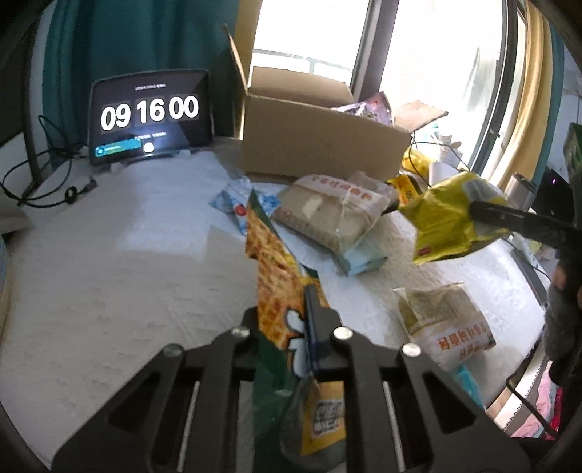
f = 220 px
Is the waffle bag at (276, 276) in excess of 5 cm from the lens? Answer yes or no.
Yes
Work out how far the waffle bag at (276, 276) is from the spot at pixel (262, 291). [centimeters] Number only.
1.0
How much farther from the camera is the spot at pixel (224, 147) than the spot at pixel (343, 166) in centimeters? Number only.
9.2
How far into the scene is the spot at pixel (367, 112), counting from the camera in centimeters? Number only.
39.8
How much distance separates the camera from the spot at pixel (407, 139) in centimeters? Number only.
30.5
